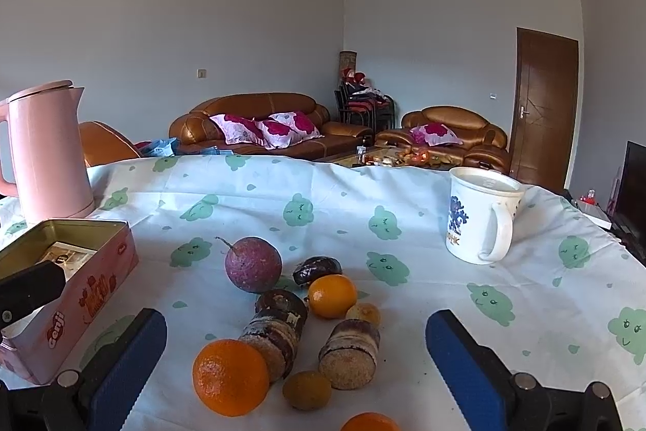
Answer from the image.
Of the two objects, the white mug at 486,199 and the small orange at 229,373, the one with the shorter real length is the small orange.
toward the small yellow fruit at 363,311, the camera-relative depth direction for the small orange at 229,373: farther
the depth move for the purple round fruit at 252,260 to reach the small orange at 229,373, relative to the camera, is closer
